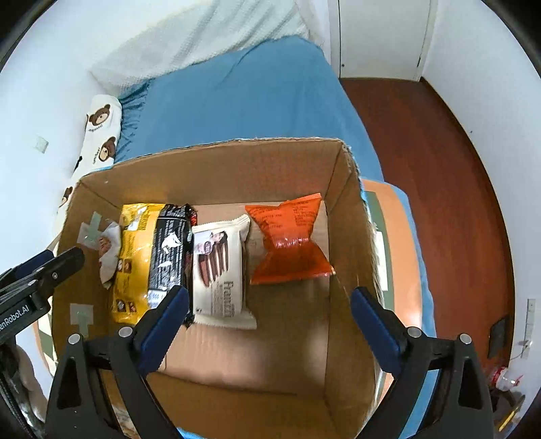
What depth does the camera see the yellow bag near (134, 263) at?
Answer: 21.8 cm
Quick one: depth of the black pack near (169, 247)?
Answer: 23.0 cm
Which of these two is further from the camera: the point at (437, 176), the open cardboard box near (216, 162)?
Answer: The point at (437, 176)
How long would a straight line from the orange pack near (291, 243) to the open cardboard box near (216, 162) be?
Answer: 11.2 cm
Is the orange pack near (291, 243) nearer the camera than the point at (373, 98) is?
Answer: Yes
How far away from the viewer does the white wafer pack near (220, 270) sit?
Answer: 21.9 cm
